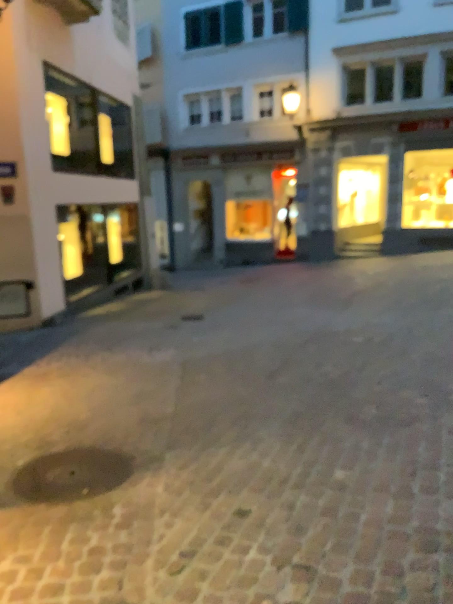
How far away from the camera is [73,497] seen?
8.96ft

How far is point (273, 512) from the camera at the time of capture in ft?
7.86

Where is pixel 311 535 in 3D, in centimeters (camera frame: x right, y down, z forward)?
(37, 102, 217)

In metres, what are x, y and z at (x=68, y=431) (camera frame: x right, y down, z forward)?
(-1.12, 0.98, 3.65)

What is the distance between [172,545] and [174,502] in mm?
365

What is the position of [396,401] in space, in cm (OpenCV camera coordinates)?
(121, 75, 360)

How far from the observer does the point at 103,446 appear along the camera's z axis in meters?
3.39

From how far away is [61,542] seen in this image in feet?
7.59

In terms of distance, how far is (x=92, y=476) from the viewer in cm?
296

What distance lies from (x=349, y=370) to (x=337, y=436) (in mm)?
1373

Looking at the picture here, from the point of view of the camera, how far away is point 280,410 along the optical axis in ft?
12.3

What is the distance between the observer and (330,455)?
9.57ft

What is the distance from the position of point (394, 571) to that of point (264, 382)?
2.58m

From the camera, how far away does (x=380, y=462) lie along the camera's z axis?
2752 millimetres

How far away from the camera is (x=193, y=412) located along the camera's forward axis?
3.90m

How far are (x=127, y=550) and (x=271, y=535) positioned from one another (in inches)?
24.9
